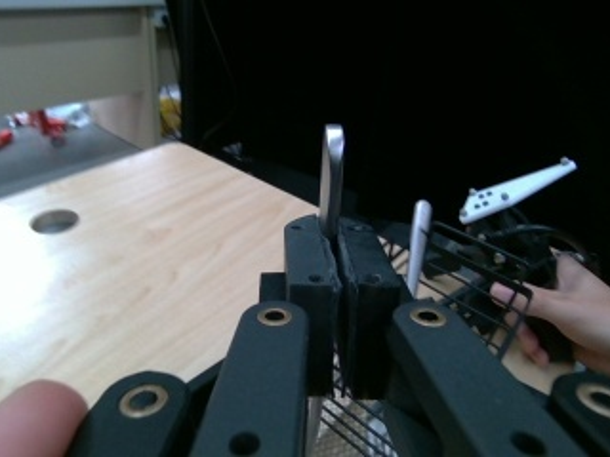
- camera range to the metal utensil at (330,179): 9.7 centimeters
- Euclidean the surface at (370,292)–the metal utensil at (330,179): 3.0 centimeters
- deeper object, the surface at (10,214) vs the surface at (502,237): the surface at (10,214)
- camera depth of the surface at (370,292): 7.9 centimeters
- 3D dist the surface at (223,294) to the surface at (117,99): 203.2 centimeters
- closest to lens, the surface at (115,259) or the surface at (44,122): the surface at (115,259)
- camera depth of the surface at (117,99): 207.9 centimeters
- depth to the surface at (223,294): 39.9 centimeters
